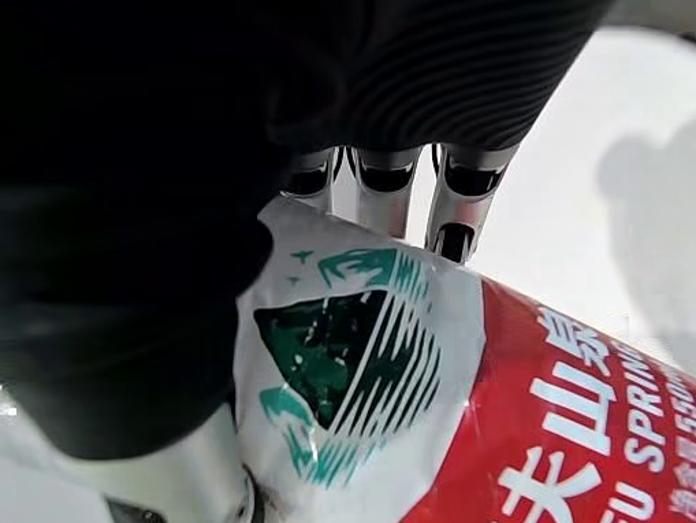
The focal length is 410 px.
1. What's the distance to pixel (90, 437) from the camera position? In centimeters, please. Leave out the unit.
6.2
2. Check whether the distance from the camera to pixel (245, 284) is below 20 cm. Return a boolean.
True
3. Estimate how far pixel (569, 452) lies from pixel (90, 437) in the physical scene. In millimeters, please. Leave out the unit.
93
